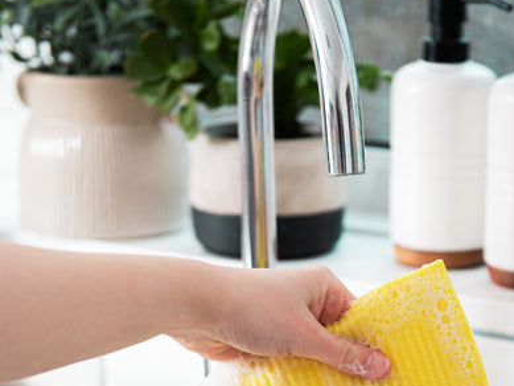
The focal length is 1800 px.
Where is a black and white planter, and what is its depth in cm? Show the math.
Position in the image: (292, 196)
Opposite edges: (189, 183), (342, 209)
Apparent size = sqrt((342 - 189)**2 + (209 - 183)**2) = 155 px
True size ~ 11.7 cm
Distance from the camera = focal length * true size / apparent size = 1800 * 11.7 / 155 = 135.9 cm
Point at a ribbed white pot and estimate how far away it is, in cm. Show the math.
Position in the image: (98, 160)
Opposite edges: (19, 93), (179, 226)
Apparent size = sqrt((179 - 19)**2 + (226 - 93)**2) = 208 px
True size ~ 16.4 cm
Distance from the camera = focal length * true size / apparent size = 1800 * 16.4 / 208 = 141.9 cm
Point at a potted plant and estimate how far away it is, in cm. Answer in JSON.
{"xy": [206, 86], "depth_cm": 135.3}
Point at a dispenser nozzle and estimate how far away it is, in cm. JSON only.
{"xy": [452, 21], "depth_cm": 123.9}
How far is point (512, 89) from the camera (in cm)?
121.2
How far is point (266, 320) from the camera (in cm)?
98.8
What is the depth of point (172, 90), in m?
1.362
